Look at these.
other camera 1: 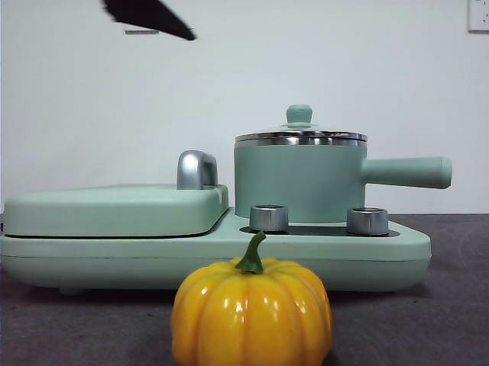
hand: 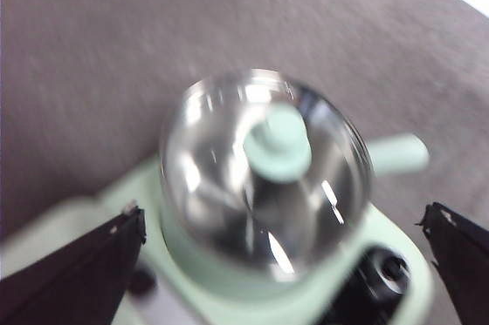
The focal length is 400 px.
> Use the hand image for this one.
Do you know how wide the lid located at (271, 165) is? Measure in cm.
Around 15.2 cm across.
